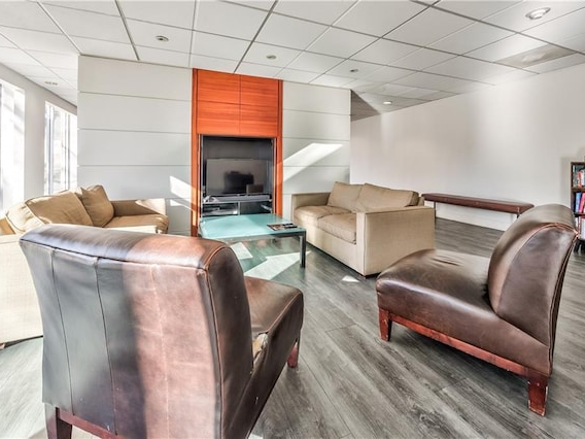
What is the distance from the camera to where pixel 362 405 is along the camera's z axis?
1.49 metres

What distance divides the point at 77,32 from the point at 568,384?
5101 millimetres

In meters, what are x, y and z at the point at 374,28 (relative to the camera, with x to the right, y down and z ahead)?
(0.87, -2.03, 3.35)

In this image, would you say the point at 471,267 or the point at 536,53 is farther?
the point at 536,53

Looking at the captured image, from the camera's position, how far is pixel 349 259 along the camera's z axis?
3.41 m

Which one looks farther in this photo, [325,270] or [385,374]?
[325,270]

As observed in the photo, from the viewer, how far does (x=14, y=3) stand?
9.42 feet

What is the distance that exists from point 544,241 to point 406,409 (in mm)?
970

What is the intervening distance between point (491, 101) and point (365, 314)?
5435 millimetres

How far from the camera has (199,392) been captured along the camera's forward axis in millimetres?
887

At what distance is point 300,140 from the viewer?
5.45 m

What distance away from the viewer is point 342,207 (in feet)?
15.9

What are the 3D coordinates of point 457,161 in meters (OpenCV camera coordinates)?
(3.45, -1.21, 6.58)

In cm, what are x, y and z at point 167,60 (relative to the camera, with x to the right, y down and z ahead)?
(-172, -218, 431)

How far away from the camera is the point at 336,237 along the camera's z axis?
3687 mm

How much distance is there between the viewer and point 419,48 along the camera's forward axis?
12.8 ft

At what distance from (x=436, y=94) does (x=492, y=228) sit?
2.85m

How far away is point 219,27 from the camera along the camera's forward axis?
10.9ft

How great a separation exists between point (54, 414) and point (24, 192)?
217 inches

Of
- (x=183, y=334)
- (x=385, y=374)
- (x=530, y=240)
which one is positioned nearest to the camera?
(x=183, y=334)

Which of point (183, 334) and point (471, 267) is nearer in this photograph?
point (183, 334)

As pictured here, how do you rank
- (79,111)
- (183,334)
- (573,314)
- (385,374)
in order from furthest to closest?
(79,111)
(573,314)
(385,374)
(183,334)

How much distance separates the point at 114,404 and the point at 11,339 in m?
1.48
